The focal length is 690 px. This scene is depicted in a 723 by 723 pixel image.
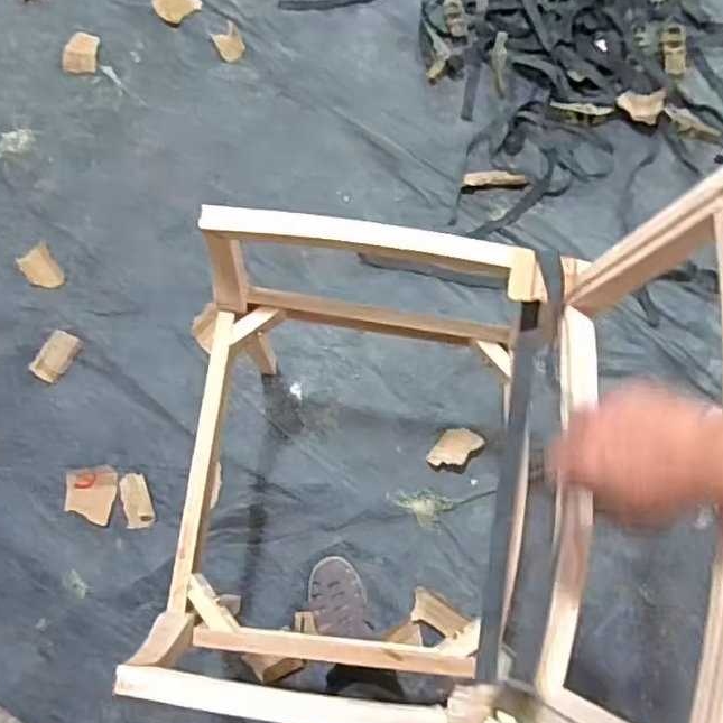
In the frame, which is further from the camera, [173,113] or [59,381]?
[173,113]

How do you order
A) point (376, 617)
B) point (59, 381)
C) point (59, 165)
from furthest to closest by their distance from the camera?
point (59, 165)
point (59, 381)
point (376, 617)

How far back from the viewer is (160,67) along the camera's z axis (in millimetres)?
1608

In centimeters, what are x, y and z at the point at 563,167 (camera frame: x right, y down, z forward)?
(42.4, -40.3, 151.6)

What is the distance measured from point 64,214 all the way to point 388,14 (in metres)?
0.845

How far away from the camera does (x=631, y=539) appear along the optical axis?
1.278m

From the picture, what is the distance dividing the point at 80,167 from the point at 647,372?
1.293 metres

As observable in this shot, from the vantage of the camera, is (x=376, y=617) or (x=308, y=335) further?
(x=308, y=335)

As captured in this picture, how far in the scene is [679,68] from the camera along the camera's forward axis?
1.516 m

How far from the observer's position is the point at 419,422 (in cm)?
135.9

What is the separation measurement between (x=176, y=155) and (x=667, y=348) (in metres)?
1.104

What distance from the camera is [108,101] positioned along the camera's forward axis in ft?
5.270

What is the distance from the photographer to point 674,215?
629 mm

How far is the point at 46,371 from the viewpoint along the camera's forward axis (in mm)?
1422

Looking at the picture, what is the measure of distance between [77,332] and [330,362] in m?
0.542

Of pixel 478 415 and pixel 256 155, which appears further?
pixel 256 155

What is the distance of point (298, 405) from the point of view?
4.585ft

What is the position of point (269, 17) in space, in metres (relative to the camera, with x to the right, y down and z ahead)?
(-0.210, -0.767, 1.621)

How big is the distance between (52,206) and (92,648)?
94.7 centimetres

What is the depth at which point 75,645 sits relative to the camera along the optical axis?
4.155ft

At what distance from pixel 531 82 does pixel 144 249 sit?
2.985 feet

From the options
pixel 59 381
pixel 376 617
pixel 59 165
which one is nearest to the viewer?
pixel 376 617

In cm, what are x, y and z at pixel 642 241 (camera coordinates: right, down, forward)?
(26.8, -11.2, 68.2)
